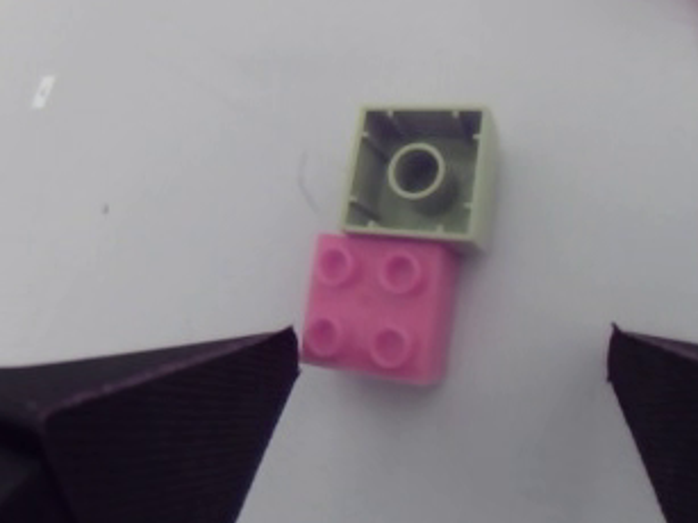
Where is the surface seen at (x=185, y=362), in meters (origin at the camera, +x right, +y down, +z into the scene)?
(-0.025, 0.015, 0.074)

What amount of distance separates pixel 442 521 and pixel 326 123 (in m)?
0.117

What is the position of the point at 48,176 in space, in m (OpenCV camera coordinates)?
(-0.145, -0.035, 0.213)

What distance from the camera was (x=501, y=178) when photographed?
12.7cm

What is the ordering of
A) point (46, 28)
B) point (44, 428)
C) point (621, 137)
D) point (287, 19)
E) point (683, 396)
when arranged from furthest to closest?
point (46, 28)
point (287, 19)
point (621, 137)
point (683, 396)
point (44, 428)

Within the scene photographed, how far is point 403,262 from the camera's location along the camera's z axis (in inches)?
4.43

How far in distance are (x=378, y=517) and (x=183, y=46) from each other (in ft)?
0.590

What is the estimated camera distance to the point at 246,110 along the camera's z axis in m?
0.166

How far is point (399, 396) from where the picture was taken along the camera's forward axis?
0.129 meters

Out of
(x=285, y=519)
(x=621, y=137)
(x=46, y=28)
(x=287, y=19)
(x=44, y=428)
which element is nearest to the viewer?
(x=44, y=428)

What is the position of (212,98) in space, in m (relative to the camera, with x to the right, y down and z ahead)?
(-0.050, -0.056, 0.174)

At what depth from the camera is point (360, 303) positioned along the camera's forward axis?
0.115 metres

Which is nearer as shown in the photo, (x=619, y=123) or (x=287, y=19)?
(x=619, y=123)

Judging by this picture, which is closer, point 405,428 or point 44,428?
point 44,428

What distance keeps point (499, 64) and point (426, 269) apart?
0.065 meters

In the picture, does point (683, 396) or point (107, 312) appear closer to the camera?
point (683, 396)

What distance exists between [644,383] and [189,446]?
0.079 metres

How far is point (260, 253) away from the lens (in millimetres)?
153

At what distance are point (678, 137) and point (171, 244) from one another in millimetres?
158

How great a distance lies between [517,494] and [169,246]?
5.16 inches

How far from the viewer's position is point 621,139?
11.5 cm

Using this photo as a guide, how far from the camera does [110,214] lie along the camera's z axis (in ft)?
0.613

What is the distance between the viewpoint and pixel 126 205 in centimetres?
18.3
